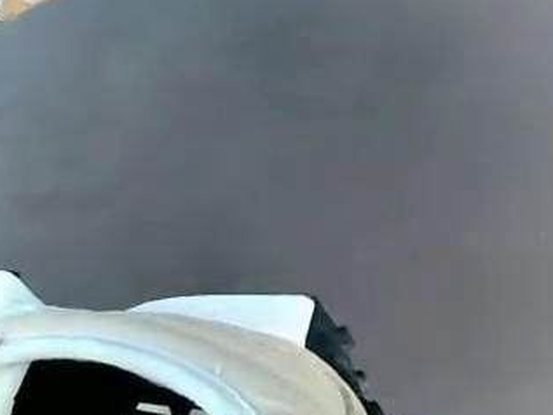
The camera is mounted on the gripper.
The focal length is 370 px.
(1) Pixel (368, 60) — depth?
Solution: It's about 29.1 cm away.
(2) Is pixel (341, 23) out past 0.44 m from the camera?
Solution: no
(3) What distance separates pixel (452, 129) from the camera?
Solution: It's 28.2 cm away.
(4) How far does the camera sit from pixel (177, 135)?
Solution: That's 29.6 cm.
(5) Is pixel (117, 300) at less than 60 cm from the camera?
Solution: yes
